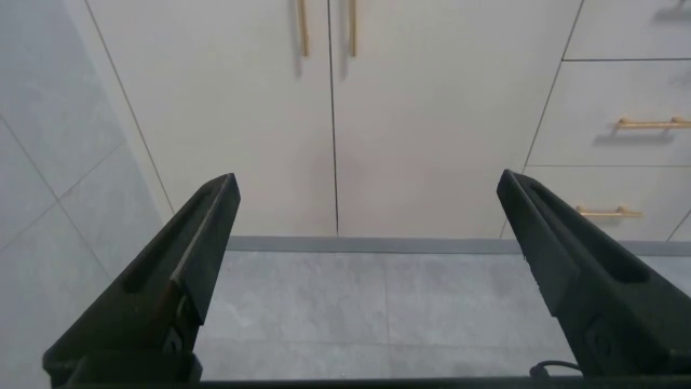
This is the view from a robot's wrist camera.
What's the z-distance of the double cabinet doors at (323, 97) from the camera?
a) 0.123m
b) 0.685m
c) 0.218m
d) 0.387m
Answer: b
What's the z-distance of the spot at pixel (130, 35) from the camera?
a) 0.318m
b) 0.613m
Answer: b
What's the z-distance of the spot at pixel (395, 363) from the camera?
a) 0.780m
b) 0.474m
Answer: a
What's the z-distance of the spot at pixel (5, 49) from the camera?
a) 0.486m
b) 0.950m
Answer: a
What's the z-distance of the spot at pixel (492, 323) from the camera?
a) 1.295m
b) 0.851m
Answer: b
